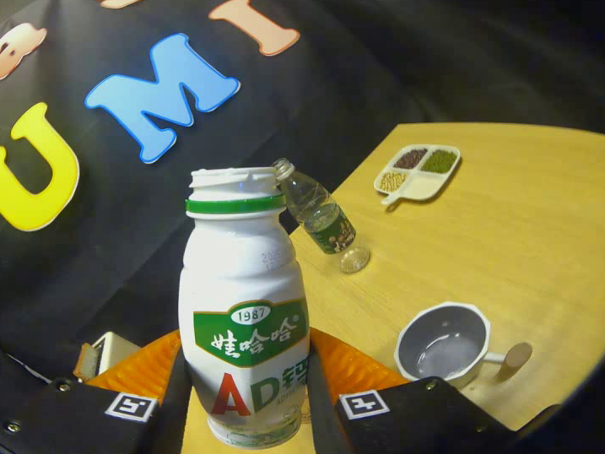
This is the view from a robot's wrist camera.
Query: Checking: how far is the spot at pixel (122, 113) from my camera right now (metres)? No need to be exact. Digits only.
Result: 0.47
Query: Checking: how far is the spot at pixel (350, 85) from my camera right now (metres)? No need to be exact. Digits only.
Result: 0.76
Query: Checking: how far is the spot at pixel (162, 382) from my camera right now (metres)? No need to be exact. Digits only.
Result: 0.08
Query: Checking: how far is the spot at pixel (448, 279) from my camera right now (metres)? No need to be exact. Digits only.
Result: 0.32
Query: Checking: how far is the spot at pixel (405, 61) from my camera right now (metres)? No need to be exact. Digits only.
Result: 0.67
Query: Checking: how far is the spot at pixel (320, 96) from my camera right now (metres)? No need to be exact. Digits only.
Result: 0.71
